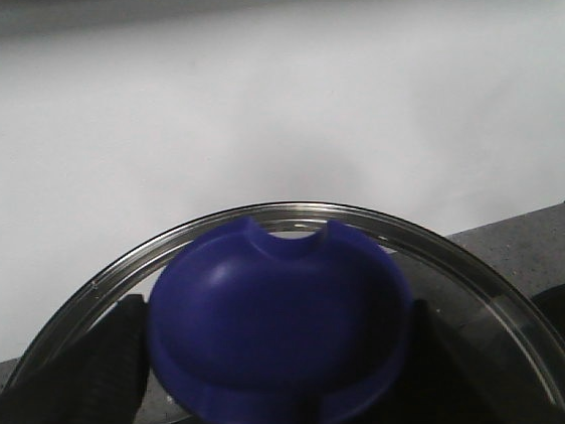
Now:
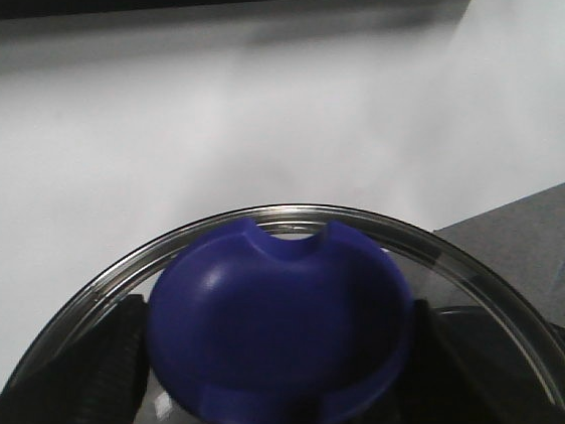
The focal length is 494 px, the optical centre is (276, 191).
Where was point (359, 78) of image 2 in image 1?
[505, 24]
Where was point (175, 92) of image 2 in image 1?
[310, 38]
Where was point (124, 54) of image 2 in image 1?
out of view
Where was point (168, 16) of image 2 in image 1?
out of view
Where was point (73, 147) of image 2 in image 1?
[212, 92]
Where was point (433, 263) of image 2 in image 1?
moved
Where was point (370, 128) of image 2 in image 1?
[510, 82]
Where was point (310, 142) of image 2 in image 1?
[442, 95]
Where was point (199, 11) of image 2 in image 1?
out of view
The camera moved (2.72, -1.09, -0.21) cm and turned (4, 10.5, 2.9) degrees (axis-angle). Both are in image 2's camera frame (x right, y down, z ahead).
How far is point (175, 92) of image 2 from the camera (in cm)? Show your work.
In image 1: (310, 38)
Lens distortion: small
Without the rotation = (310, 38) rotated by (-4, -10.5, -2.9) degrees = (213, 75)
Disparity in x = 213 − 175 = 38 px
Pixels from centre = 213 − 276 = -63 px
Depth = (focal length × move right − pixels from centre × move ahead) / disparity = (494 × 2.72 − (-63) × (-0.21)) / 38 = (1343.68 − 13.23) / 38 = 1330.45 / 38 = 35.0 cm
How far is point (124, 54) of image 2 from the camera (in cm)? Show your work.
In image 1: out of view, so can't triangulate
Estimated depth ≈ 32.3 cm
